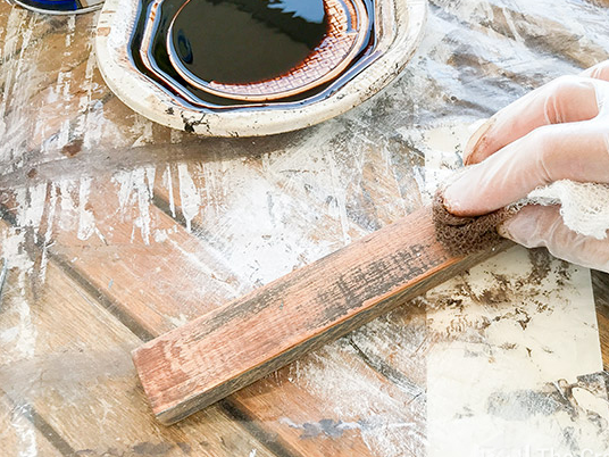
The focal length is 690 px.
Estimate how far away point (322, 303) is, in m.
0.274
